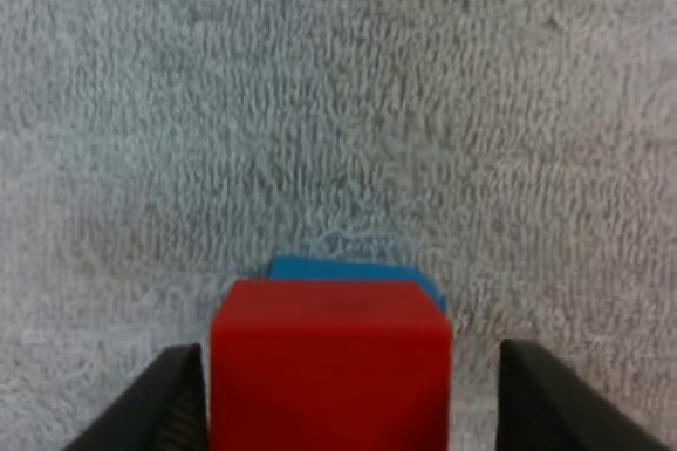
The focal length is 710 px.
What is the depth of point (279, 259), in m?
0.185
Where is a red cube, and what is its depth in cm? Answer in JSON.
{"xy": [323, 366], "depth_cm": 10.1}
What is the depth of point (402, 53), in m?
0.182
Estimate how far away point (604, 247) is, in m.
0.190
